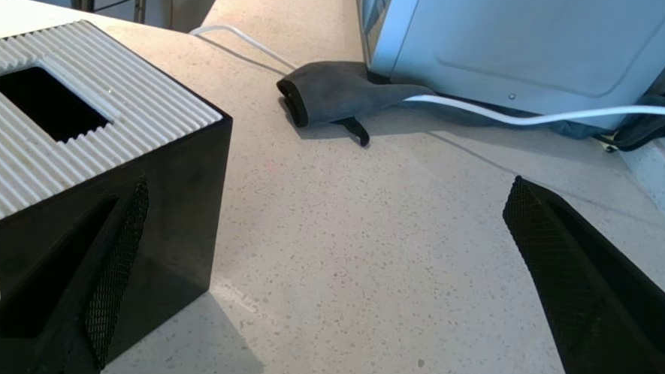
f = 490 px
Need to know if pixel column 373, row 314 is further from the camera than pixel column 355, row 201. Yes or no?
no

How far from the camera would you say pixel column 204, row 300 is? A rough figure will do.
0.35 meters

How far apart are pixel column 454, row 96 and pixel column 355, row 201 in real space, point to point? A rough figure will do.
0.28 meters

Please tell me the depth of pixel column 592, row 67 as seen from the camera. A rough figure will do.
0.66 meters

